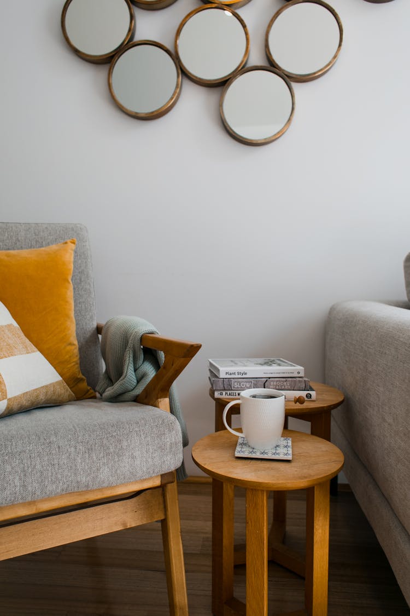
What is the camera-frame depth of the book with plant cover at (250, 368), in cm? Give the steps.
Edges: (209, 369), (303, 367)
Actual size across the line of sight ≈ 22.1 cm
Size in the image = sqrt((303 - 209)^2 + (369 - 367)^2) = 94 px
Focal length ≈ 470 px
Depth = focal length * actual size / size in the image = 470 * 22.1 / 94 = 110.5 cm
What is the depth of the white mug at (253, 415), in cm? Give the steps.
Edges: (222, 419), (284, 419)
Actual size across the line of sight ≈ 10.8 cm
Size in the image = 284 - 222 = 62 px
Depth = focal length * actual size / size in the image = 470 * 10.8 / 62 = 81.9 cm
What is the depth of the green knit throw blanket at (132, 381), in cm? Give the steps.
Edges: (145, 320), (183, 448)
Actual size across the line of sight ≈ 30.3 cm
Size in the image = sqrt((183 - 145)^2 + (448 - 320)^2) = 134 px
Depth = focal length * actual size / size in the image = 470 * 30.3 / 134 = 106.3 cm
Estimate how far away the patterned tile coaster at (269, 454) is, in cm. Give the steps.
Edges: (235, 450), (292, 450)
Actual size across the line of sight ≈ 10.0 cm
Size in the image = 292 - 235 = 57 px
Depth = focal length * actual size / size in the image = 470 * 10.0 / 57 = 82.5 cm
